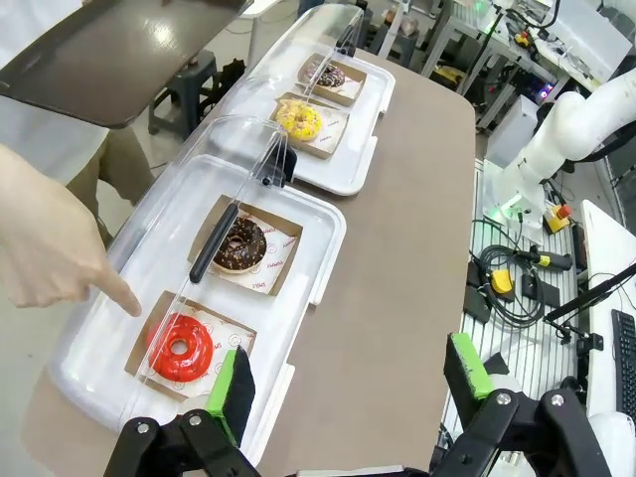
Camera distance of the red donut @ (180, 346)? Use a full sentence.

The depth of the red donut @ (180, 346) is 46.4 cm.

Camera distance of the point at (453, 366)? Use a full sentence.

The depth of the point at (453, 366) is 12.1 cm.

Camera distance of the point at (254, 362)? Use a full sentence.

The depth of the point at (254, 362) is 49.3 cm.

Camera distance of the point at (181, 82)? Use a full sentence.

The depth of the point at (181, 82) is 163.5 cm.

Camera distance of the point at (319, 53)? Use a full sentence.

The depth of the point at (319, 53) is 66.0 cm.

Camera distance of the point at (338, 286)? Use a full sentence.

The depth of the point at (338, 286) is 60.3 cm.

